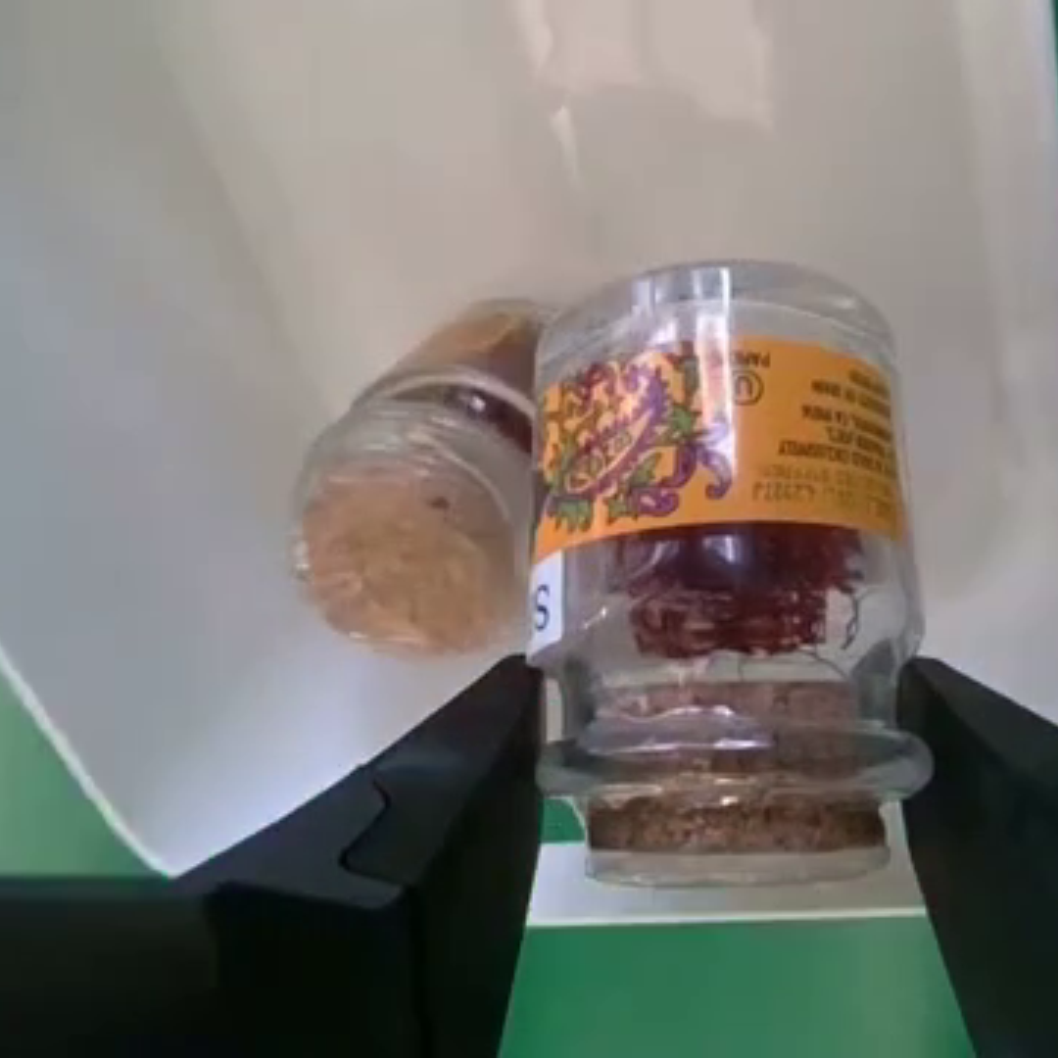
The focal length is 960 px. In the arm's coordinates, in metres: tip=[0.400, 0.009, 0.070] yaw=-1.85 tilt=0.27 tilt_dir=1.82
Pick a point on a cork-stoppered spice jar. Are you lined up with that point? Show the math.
Cork-stoppered spice jar: pixel (727, 559)
Going straight down, the gripper lands at: (728, 704)
Gap right in the image ~ 0.001 m
Gap up in the image ~ 0.025 m
Image right, in the arm's axes = (cos(yaw), sin(yaw)) = (cos(-1.85), sin(-1.85)) = (-0.276, -0.961)
Image up, in the arm's axes = (-sin(yaw), cos(yaw)) = (0.961, -0.276)
Move = gap right * image right + gap up * image up = 0.001 * (-0.276, -0.961) + 0.025 * (0.961, -0.276) = (0.024, -0.008) m
New position = tip + move = (0.400, 0.009) + (0.024, -0.008) = (0.424, 0.001) m
Distance to move = sqrt(0.024**2 + (-0.008)**2) = 0.025 m
Lined up (within 0.02 m)? 0.025 >= 0.02, so no
